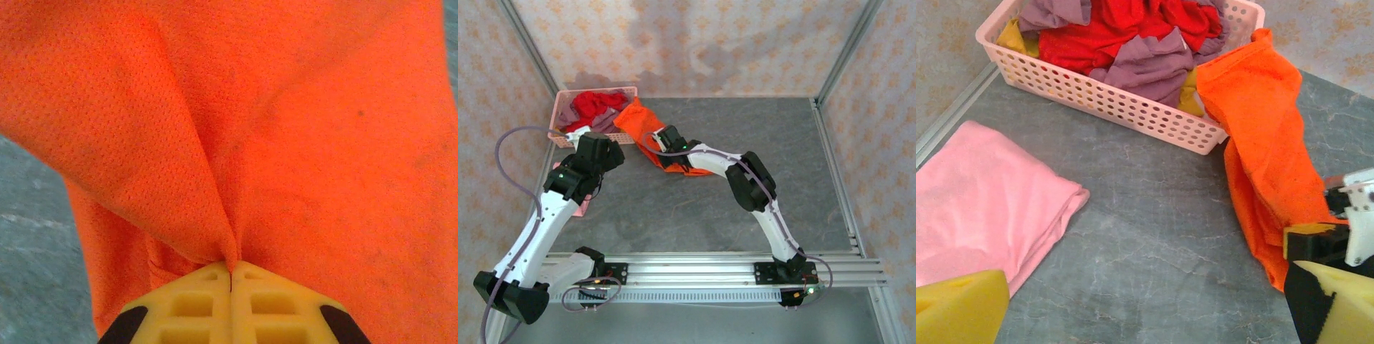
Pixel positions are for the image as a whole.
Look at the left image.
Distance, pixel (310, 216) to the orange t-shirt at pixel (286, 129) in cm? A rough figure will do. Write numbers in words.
four centimetres
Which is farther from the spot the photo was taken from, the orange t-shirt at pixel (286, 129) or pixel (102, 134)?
the orange t-shirt at pixel (286, 129)
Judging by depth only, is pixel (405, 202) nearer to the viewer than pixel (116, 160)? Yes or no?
no
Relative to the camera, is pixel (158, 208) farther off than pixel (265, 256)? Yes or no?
no
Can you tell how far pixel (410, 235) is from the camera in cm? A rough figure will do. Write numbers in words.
twelve centimetres
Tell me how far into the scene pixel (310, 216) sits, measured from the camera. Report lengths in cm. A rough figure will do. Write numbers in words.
eleven centimetres
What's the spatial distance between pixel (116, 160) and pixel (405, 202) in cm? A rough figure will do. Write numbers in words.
eleven centimetres
